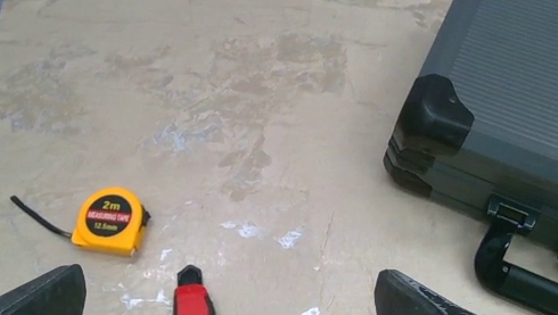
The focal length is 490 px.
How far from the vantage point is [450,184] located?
401 mm

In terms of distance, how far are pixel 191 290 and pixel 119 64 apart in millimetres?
273

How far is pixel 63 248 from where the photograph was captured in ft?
1.36

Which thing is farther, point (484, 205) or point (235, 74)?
point (235, 74)

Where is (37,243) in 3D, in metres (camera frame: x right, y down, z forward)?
(-0.214, 0.076, 0.417)

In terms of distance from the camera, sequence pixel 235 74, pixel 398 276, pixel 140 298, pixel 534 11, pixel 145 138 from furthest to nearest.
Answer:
pixel 235 74
pixel 145 138
pixel 534 11
pixel 140 298
pixel 398 276

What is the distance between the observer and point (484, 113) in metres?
0.37

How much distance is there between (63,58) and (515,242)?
48.5 cm

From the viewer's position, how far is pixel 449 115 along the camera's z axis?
0.36m

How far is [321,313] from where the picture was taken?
0.39 m

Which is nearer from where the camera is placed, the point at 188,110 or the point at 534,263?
the point at 534,263

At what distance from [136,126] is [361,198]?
23.0cm

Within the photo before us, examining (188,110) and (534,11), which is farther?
(188,110)

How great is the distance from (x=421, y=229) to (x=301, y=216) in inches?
4.09

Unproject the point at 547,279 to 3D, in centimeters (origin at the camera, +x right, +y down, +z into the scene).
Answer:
(21.7, 9.9, 40.2)

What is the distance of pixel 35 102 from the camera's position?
1.643ft

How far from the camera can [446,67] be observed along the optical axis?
38.9 centimetres

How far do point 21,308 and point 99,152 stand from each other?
38.7 centimetres

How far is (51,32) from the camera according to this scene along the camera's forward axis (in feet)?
1.82

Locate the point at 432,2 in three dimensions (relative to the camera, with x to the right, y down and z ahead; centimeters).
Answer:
(17.0, -17.2, 57.3)

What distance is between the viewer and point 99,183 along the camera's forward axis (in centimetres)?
44.9

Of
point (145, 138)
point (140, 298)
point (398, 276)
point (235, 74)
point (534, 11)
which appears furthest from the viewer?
point (235, 74)

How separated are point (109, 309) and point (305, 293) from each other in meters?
0.16
